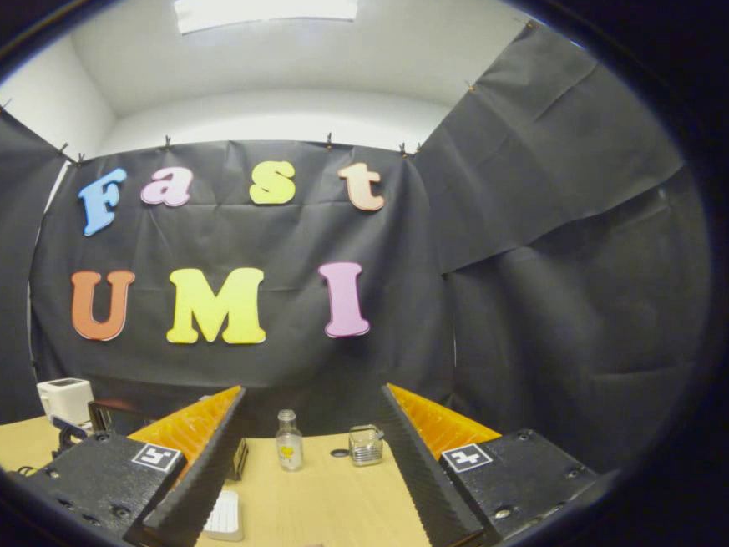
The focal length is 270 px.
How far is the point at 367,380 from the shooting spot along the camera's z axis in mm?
952

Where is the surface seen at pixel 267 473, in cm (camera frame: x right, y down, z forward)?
(-20.7, 56.4, 45.4)

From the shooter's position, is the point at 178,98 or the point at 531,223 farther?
the point at 178,98

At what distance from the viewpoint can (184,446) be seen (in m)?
0.067

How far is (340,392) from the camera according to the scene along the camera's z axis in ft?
2.954

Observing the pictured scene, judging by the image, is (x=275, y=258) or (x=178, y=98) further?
(x=178, y=98)

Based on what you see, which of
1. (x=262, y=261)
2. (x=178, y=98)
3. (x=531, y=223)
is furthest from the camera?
(x=178, y=98)

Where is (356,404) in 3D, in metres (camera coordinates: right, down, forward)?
(-0.011, 0.560, 0.904)

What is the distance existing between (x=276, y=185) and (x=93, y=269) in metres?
0.883

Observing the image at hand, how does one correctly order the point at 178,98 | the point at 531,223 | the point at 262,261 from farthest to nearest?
the point at 178,98, the point at 262,261, the point at 531,223

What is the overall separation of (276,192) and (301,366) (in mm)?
811

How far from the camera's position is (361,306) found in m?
1.021

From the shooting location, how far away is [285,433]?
1.636ft

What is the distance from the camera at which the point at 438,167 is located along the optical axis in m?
1.180

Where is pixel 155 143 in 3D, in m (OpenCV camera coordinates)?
(-0.990, -0.784, 0.882)

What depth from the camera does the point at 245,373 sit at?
787mm

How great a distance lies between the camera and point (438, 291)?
3.701 feet

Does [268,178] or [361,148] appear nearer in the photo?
[268,178]

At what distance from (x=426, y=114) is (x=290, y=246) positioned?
7.121 ft

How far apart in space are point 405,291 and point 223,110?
1.973 meters

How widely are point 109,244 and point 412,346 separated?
1319 millimetres

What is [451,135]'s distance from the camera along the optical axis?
1060 millimetres

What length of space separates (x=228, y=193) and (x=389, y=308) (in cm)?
86.9
